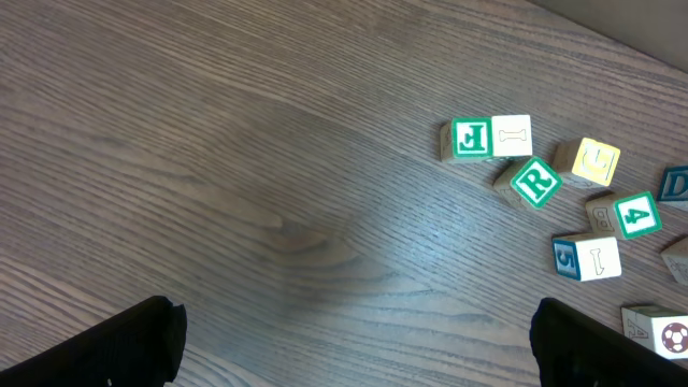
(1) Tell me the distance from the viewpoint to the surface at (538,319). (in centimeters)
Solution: 8.8 cm
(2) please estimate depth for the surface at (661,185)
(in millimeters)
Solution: 288 mm
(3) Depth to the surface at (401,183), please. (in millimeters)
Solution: 286 mm
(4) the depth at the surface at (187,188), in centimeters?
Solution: 28.3 cm
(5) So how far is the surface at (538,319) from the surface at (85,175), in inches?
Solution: 13.0 in
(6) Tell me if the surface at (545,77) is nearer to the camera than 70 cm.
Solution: yes
